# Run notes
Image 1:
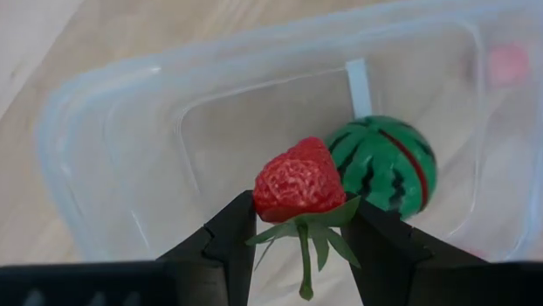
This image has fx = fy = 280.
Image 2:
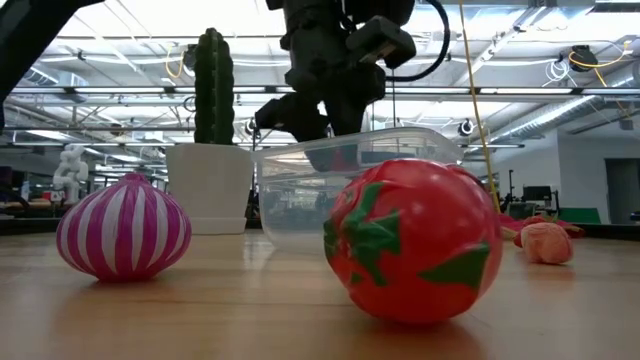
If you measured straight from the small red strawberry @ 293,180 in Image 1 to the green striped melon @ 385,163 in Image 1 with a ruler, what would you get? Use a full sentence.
The 3D distance between the small red strawberry @ 293,180 in Image 1 and the green striped melon @ 385,163 in Image 1 comes to 0.063 m.

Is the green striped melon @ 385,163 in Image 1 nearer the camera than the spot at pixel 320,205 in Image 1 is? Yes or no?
no

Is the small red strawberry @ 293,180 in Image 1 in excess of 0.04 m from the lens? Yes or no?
yes

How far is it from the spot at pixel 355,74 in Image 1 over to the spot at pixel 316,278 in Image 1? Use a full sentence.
Going straight from the spot at pixel 355,74 in Image 1 to the spot at pixel 316,278 in Image 1 covers 0.152 m.

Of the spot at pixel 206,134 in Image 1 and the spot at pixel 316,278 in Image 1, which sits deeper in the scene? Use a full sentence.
Of the pair the spot at pixel 206,134 in Image 1 and the spot at pixel 316,278 in Image 1, the one farther out is the spot at pixel 316,278 in Image 1.

